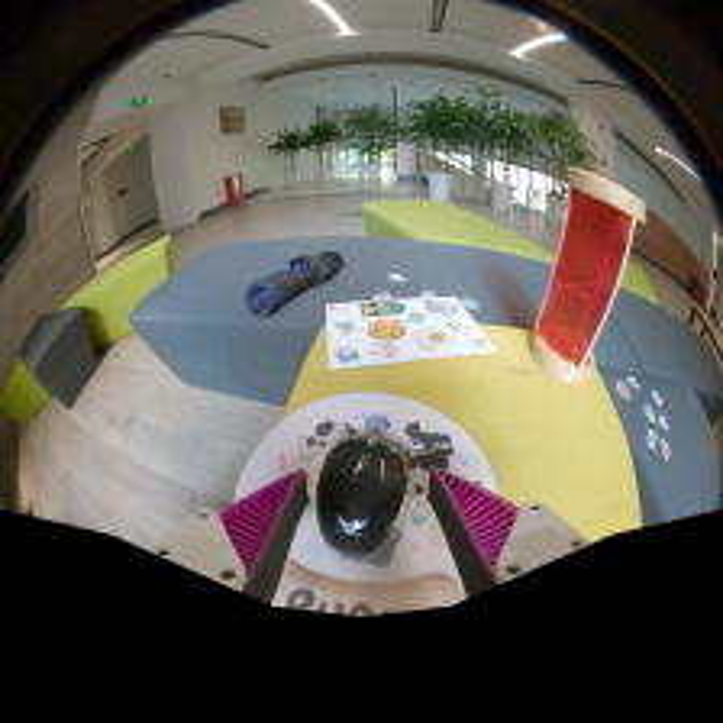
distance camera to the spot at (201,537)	73 millimeters
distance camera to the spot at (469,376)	307 millimeters
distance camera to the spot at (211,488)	616 millimeters
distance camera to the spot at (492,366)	317 millimeters
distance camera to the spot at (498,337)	358 millimeters
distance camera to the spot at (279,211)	3189 millimeters
